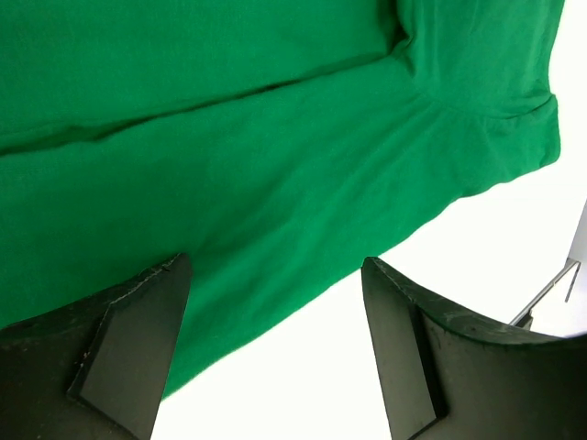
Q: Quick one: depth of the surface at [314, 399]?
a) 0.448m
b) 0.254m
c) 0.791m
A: b
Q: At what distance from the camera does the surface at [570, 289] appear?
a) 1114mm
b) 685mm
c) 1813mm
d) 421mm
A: b
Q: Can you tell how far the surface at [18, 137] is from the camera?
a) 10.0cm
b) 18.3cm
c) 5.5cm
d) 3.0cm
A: a
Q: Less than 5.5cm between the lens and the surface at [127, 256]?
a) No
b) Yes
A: a
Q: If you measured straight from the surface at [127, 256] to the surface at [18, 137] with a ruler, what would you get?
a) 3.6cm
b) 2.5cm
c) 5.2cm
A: c
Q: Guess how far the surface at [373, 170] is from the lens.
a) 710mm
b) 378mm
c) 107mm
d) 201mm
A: d
